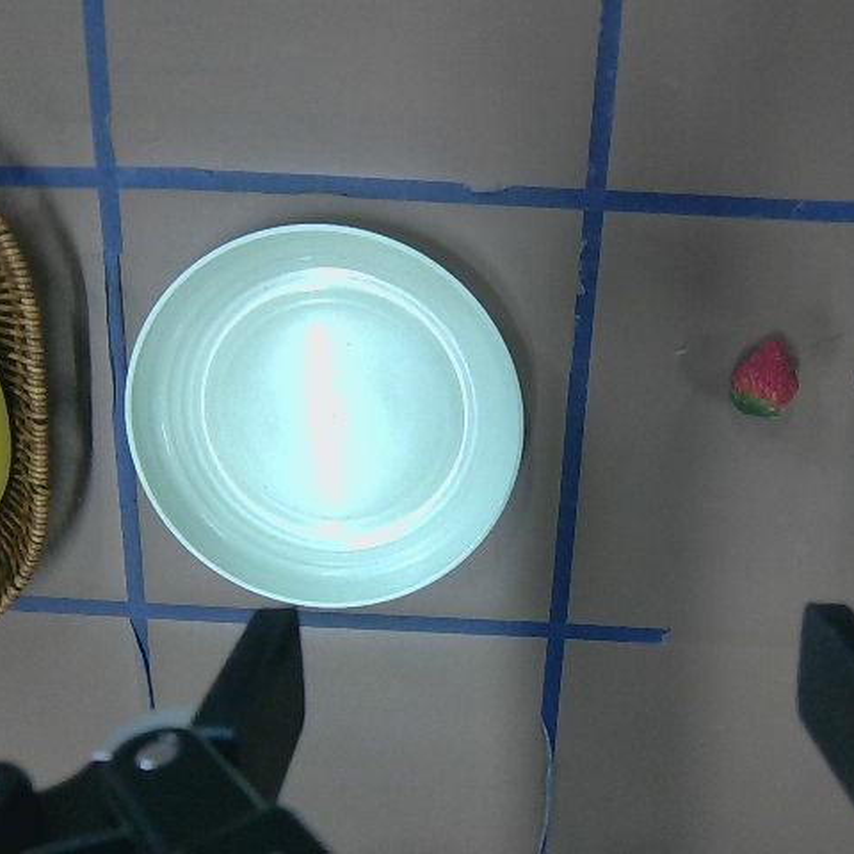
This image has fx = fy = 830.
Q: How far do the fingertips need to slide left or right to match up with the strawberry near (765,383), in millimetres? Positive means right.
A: +117
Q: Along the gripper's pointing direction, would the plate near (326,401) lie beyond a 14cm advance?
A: Yes
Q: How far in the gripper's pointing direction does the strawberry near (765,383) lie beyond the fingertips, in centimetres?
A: 25.3
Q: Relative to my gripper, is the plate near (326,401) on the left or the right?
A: left
